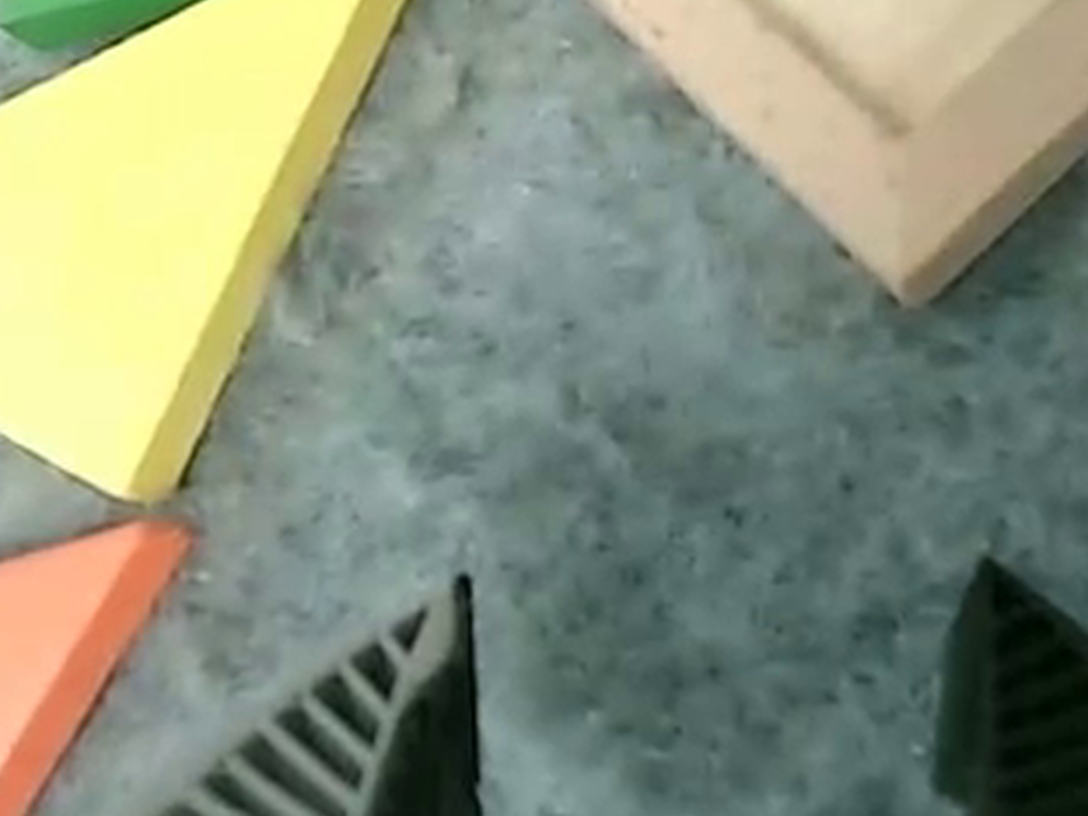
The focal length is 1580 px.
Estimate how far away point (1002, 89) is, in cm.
14.4
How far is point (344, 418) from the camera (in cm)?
16.8
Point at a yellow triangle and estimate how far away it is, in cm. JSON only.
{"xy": [54, 271], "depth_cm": 17.2}
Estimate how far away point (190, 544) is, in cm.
17.1
